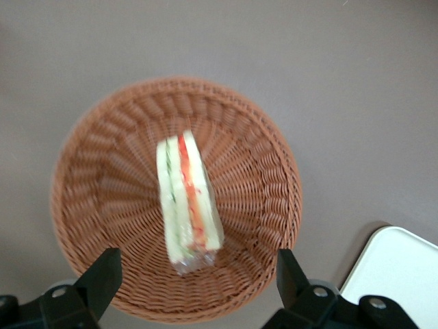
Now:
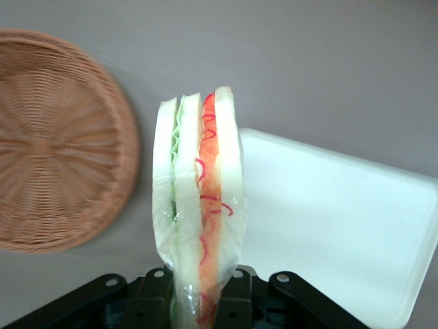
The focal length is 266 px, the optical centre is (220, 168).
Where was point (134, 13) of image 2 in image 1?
[312, 81]
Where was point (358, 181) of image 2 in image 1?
out of view
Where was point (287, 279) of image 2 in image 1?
on the gripper
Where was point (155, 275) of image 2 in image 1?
on the gripper
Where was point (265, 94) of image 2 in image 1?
[424, 193]
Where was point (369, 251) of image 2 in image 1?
out of view
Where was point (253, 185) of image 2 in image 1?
[388, 284]
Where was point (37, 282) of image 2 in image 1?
out of view
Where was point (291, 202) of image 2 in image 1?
[424, 312]
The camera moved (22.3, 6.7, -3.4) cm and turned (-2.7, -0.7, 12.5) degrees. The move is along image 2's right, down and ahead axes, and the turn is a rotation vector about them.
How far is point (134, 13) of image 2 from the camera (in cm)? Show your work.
Match in image 1: (312, 81)
Lens distortion: small
With the camera's turn undone = (312, 81) rotated by (2.7, 0.7, -12.5) degrees = (294, 48)
Parallax in x = 294 - 134 = 160 px
Pixels from centre = 294 - 220 = 74 px
Depth = (focal length * move right - pixels from centre * move ahead) / parallax = (266 * 22.3 - 74 * (-3.4)) / 160 = (5931.8 - (-251.6)) / 160 = 6183.4 / 160 = 38.6 cm
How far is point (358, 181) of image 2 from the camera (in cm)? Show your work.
Match in image 1: out of view, so can't triangulate
Depth: about 42.2 cm
